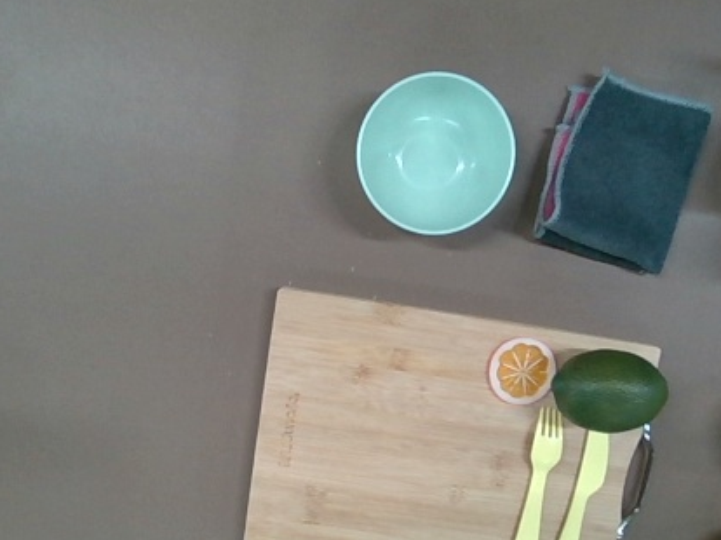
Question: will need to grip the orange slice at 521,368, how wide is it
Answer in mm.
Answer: 56 millimetres

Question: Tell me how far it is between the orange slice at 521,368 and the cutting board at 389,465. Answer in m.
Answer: 0.142 metres

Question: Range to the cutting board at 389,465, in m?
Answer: 0.590 metres

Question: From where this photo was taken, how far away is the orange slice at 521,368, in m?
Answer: 0.569 metres

